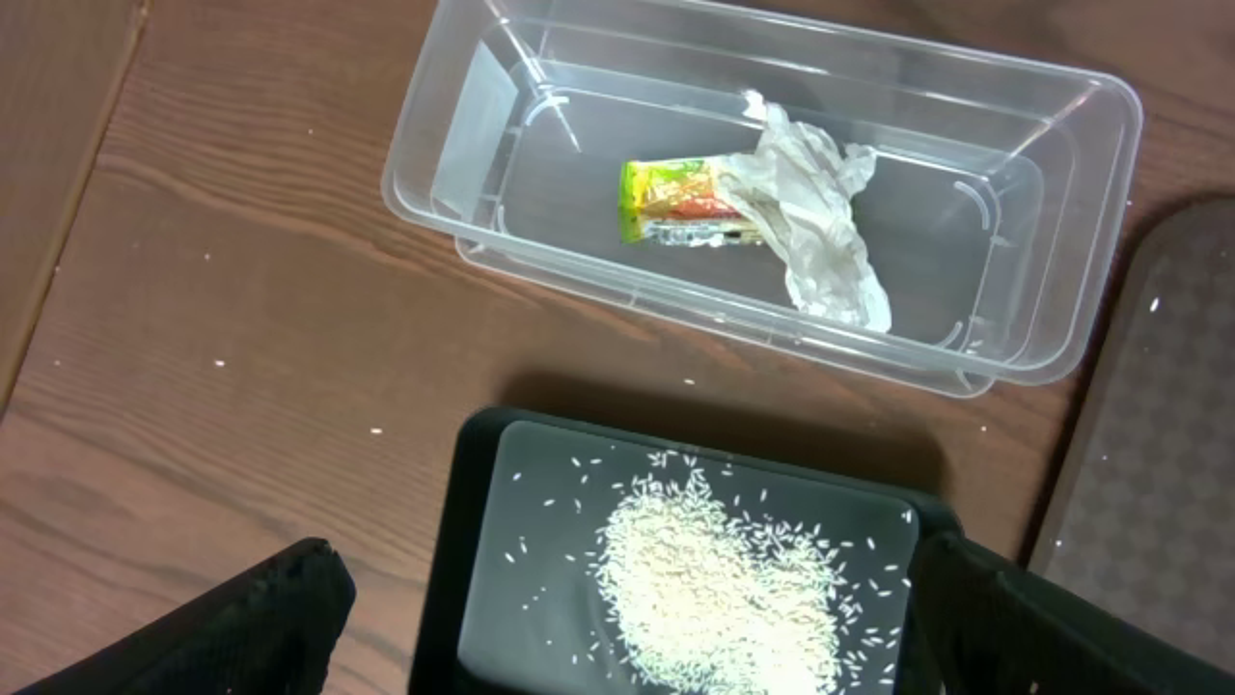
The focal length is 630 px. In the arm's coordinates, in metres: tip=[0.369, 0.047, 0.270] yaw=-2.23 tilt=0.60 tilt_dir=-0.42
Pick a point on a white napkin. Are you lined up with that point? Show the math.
White napkin: pixel (792, 184)
Spot straight below the gripper: (693, 464)
Error right in the picture ≈ 0.053 m
Error up in the picture ≈ 0.144 m
Picture right, in the arm's axes = (cos(yaw), sin(yaw)) = (cos(-2.23), sin(-2.23)) = (-0.612, -0.790)
Picture up, in the arm's axes = (-sin(yaw), cos(yaw)) = (0.790, -0.612)
Move = error right × picture right + error up × picture up = 0.053 × (-0.612, -0.790) + 0.144 × (0.790, -0.612) = (0.081, -0.130) m
Target = tip + move = (0.369, 0.047) + (0.081, -0.130) = (0.450, -0.083) m
Distance to move = √(0.081² + (-0.130)²) = 0.153 m
Lined up (within 0.02 m)? 0.153 ≥ 0.02, so no
